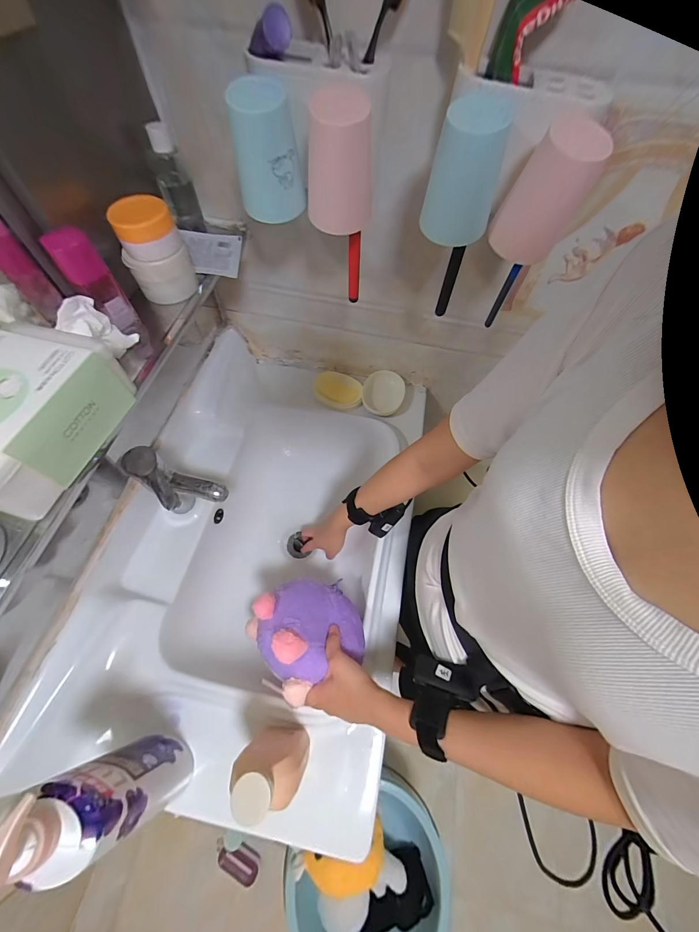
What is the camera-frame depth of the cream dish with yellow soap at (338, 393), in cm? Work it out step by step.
Opposite edges: (314, 390), (362, 390)
Physical size across the line of sight ≈ 11.2 cm
Size in the image = 362 - 314 = 48 px
Focal length ≈ 330 px
Depth = focal length × physical size / size in the image = 330 × 11.2 / 48 = 77.0 cm
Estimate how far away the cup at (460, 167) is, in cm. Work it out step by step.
Opposite edges: (485, 88), (446, 247)
Physical size across the line of sight ≈ 17.6 cm
Size in the image = √((485 - 446)² + (247 - 88)²) = 164 px
Depth = focal length × physical size / size in the image = 330 × 17.6 / 164 = 35.4 cm
